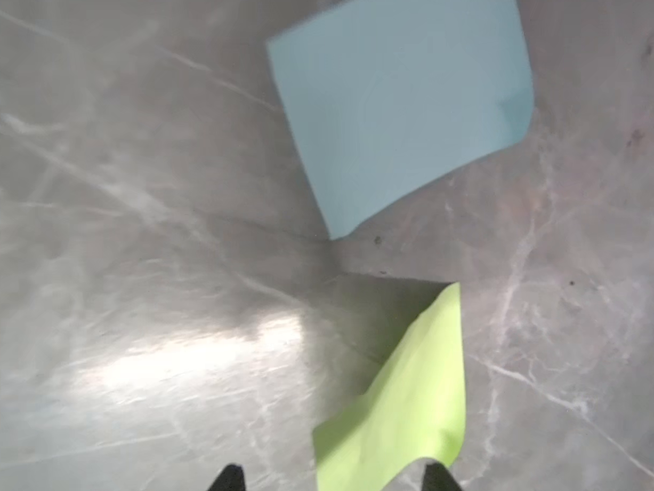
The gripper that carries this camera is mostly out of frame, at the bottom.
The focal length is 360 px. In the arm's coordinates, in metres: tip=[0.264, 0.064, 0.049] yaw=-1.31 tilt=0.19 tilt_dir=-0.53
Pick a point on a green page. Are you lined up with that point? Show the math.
Green page: at (420, 380)
Where the gripper would land: (311, 385)
Error right in the picture ≈ 0.041 m
Error up in the picture ≈ 0.000 m
Picture right, in the arm's axes = (cos(yaw), sin(yaw)) = (cos(-1.31), sin(-1.31)) = (0.258, -0.966)
Picture up, in the arm's axes = (-sin(yaw), cos(yaw)) = (0.966, 0.258)
Move = error right × picture right + error up × picture up = 0.041 × (0.258, -0.966) + 0.000 × (0.966, 0.258) = (0.011, -0.040) m
New position = tip + move = (0.264, 0.064) + (0.011, -0.040) = (0.275, 0.024) m
Length of the move = √(0.011² + (-0.040)²) = 0.041 m
Lined up (within 0.02 m)? 0.041 ≥ 0.02, so no
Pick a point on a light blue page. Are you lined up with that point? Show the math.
Light blue page: at (402, 73)
Where the gripper would land: (311, 385)
Error right in the picture ≈ 0.026 m
Error up in the picture ≈ 0.098 m
Picture right, in the arm's axes = (cos(yaw), sin(yaw)) = (cos(-1.31), sin(-1.31)) = (0.258, -0.966)
Picture up, in the arm's axes = (-sin(yaw), cos(yaw)) = (0.966, 0.258)
Move = error right × picture right + error up × picture up = 0.026 × (0.258, -0.966) + 0.098 × (0.966, 0.258) = (0.101, 0.000) m
New position = tip + move = (0.264, 0.064) + (0.101, 0.000) = (0.365, 0.064) m
Length of the move = √(0.101² + 0.000²) = 0.101 m
Lined up (within 0.02 m)? 0.101 ≥ 0.02, so no
